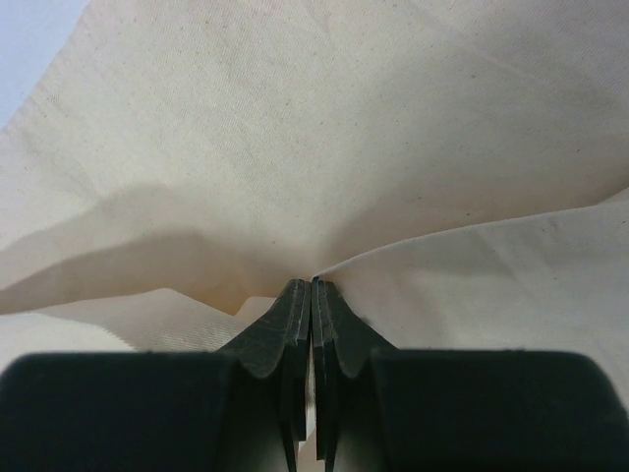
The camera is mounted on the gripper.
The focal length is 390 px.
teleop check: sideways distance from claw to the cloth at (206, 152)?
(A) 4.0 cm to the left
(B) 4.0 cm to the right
(A)

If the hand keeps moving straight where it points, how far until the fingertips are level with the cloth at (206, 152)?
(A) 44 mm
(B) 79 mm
(A)

